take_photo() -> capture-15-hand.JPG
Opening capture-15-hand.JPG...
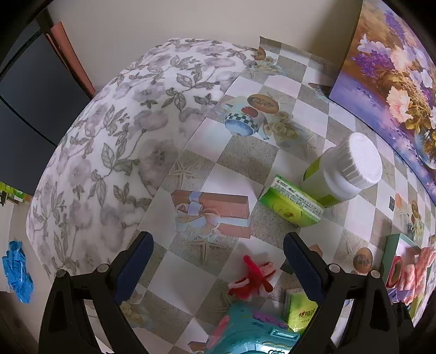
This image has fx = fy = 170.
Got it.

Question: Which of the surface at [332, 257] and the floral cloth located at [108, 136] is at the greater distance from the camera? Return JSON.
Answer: {"result": "floral cloth located at [108, 136]"}

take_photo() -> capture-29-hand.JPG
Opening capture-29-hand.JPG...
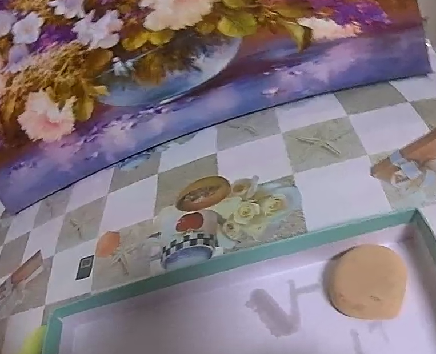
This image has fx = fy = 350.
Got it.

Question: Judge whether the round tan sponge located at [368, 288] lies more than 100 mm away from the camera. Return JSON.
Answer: {"result": true}

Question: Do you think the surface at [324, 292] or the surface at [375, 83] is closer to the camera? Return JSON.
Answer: {"result": "surface at [324, 292]"}

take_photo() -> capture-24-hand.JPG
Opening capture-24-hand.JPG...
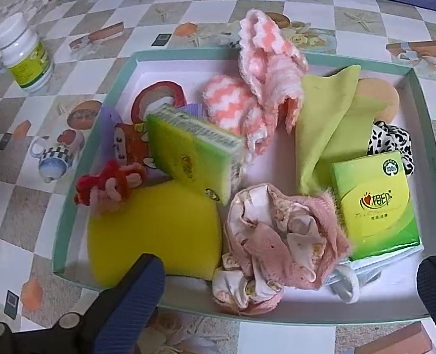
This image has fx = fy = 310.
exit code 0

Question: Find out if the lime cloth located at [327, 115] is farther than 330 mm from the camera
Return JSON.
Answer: {"result": false}

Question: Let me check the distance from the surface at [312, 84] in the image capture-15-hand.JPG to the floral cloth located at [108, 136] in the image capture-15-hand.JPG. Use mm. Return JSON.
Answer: {"result_mm": 408}

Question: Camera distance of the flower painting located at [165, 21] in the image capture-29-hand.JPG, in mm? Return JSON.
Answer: {"result_mm": 341}

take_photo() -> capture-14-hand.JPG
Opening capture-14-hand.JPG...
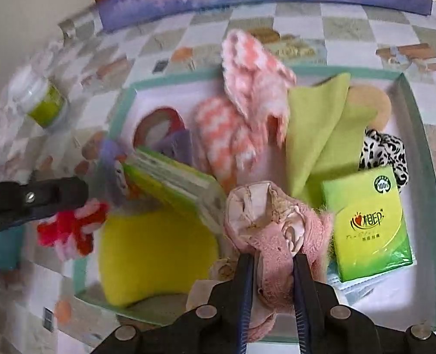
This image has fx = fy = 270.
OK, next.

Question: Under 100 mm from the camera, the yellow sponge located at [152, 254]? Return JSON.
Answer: {"result": false}

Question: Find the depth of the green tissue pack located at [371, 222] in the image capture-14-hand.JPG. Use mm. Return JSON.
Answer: {"result_mm": 132}

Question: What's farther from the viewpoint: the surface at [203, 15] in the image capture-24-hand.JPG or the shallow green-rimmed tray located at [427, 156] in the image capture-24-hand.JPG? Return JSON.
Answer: {"result": "surface at [203, 15] in the image capture-24-hand.JPG"}

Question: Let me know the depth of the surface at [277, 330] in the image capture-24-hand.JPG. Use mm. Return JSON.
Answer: {"result_mm": 185}

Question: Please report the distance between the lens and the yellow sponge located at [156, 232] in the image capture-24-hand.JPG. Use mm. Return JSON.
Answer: {"result_mm": 196}

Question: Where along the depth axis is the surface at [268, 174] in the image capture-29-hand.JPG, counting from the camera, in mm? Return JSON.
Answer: {"result_mm": 302}

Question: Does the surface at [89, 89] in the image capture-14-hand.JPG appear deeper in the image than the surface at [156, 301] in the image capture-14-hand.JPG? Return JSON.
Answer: {"result": true}

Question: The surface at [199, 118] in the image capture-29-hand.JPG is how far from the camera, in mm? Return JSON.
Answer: {"result_mm": 387}

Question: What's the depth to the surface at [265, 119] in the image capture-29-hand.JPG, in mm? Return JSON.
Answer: {"result_mm": 362}

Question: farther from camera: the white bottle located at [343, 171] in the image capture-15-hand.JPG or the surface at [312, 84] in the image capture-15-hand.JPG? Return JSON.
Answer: {"result": "surface at [312, 84] in the image capture-15-hand.JPG"}

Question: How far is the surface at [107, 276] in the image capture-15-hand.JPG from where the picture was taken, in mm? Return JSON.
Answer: {"result_mm": 60}

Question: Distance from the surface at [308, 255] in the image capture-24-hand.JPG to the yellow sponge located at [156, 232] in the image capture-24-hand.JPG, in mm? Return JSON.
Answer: {"result_mm": 98}

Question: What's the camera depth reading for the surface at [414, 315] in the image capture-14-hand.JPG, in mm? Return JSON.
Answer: {"result_mm": 133}

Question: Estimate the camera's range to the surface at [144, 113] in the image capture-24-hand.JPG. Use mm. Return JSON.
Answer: {"result_mm": 278}

